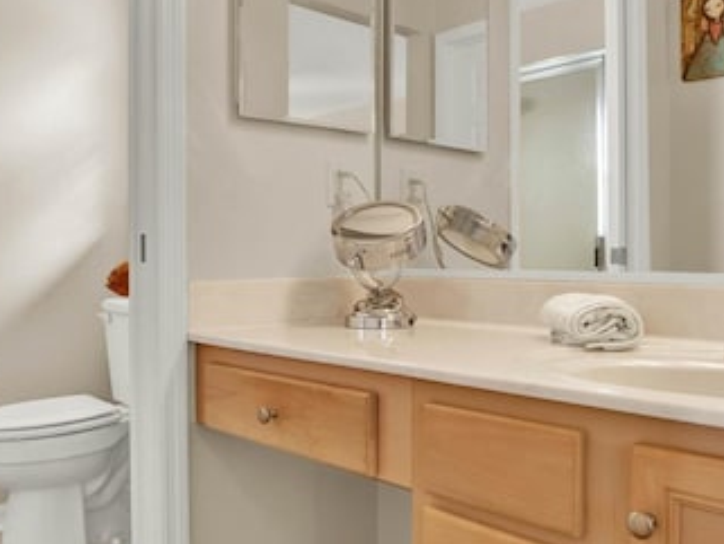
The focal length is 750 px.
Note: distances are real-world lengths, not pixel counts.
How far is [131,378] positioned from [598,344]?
0.94 m

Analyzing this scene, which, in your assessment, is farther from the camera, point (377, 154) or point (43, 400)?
point (43, 400)

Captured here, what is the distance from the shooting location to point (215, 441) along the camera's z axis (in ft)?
5.36

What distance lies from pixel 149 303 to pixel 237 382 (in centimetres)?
25

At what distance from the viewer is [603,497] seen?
91 cm

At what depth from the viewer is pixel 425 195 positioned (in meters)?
1.95

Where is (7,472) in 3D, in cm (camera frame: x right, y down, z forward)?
(-103, 58, 216)

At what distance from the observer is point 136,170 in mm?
1550

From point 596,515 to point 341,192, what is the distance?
1156 millimetres

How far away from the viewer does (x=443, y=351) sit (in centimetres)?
130

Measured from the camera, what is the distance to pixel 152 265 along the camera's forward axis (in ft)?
5.02

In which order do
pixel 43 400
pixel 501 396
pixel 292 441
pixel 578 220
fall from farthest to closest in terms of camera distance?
pixel 43 400, pixel 578 220, pixel 292 441, pixel 501 396

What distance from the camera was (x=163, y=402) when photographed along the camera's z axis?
155 centimetres

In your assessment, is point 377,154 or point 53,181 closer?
point 377,154

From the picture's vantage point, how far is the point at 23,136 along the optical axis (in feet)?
8.86

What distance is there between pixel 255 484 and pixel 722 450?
44.8 inches

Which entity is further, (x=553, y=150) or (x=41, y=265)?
(x=41, y=265)

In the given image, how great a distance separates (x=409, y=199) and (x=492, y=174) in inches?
10.1

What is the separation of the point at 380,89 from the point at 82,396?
161 centimetres

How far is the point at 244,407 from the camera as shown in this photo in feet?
4.83

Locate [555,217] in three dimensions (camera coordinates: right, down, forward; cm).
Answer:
(42, -12, 167)

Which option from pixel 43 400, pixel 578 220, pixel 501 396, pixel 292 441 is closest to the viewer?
pixel 501 396

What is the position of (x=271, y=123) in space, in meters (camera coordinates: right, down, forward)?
(-0.21, -0.35, 1.73)
